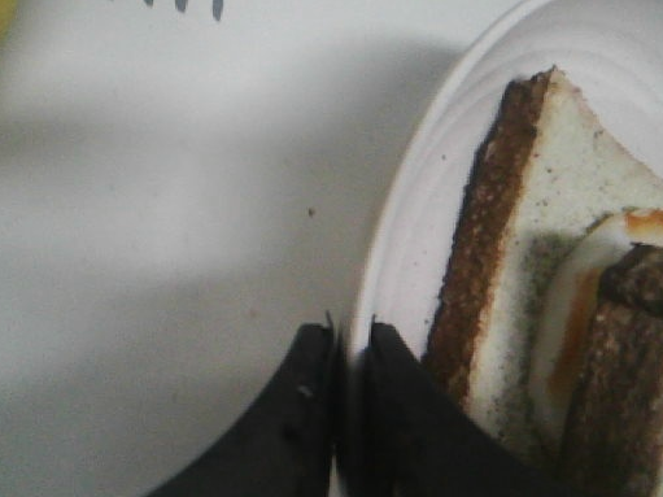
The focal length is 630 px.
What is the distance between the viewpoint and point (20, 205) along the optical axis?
0.16 metres

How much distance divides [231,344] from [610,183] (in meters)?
0.11

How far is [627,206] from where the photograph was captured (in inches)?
6.65

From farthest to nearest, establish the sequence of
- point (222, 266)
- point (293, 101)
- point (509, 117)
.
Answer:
point (293, 101) → point (222, 266) → point (509, 117)

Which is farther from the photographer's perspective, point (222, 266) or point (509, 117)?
point (222, 266)

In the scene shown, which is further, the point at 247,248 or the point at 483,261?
the point at 247,248

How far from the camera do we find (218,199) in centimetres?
18.9

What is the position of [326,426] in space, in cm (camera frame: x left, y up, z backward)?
(0.1, -2.8, -10.1)

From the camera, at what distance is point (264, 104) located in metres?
0.20

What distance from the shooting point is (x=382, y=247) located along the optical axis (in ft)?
0.37

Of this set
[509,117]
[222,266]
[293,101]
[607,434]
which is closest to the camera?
[607,434]

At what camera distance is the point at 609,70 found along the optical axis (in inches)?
7.11

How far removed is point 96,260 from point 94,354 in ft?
0.08

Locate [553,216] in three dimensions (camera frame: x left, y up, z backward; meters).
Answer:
(-0.055, 0.008, -0.157)

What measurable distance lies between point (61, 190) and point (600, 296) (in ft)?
0.45

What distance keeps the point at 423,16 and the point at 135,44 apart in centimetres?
12.3

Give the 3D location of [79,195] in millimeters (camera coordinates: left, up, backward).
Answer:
(66, 14, -168)

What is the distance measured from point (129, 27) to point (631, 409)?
0.543 feet

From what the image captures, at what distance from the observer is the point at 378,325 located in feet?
0.39

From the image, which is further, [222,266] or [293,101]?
[293,101]

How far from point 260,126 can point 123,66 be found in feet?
0.14

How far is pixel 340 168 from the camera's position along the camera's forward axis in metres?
0.21

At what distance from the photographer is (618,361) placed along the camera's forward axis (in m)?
0.14
